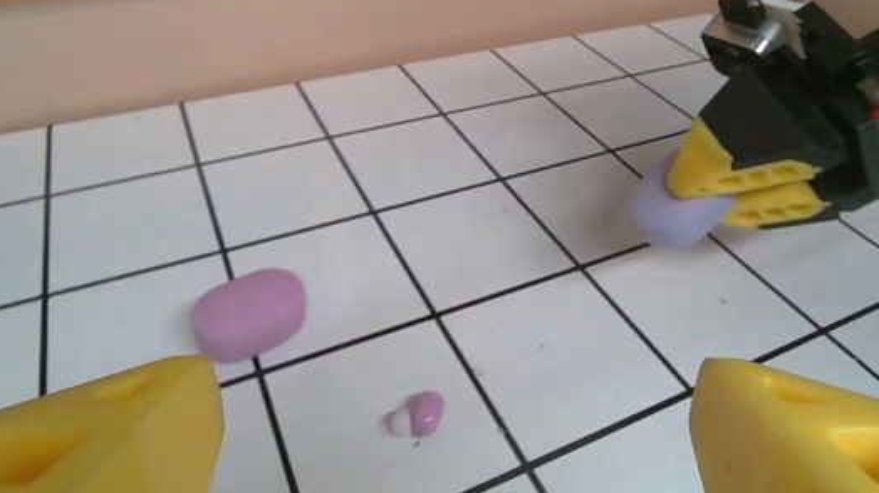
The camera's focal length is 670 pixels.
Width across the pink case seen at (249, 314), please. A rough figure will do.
60 mm
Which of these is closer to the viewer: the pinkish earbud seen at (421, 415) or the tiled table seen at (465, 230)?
The pinkish earbud
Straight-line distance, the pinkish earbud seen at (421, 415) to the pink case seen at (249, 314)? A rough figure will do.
103 mm
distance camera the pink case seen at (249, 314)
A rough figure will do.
341 mm
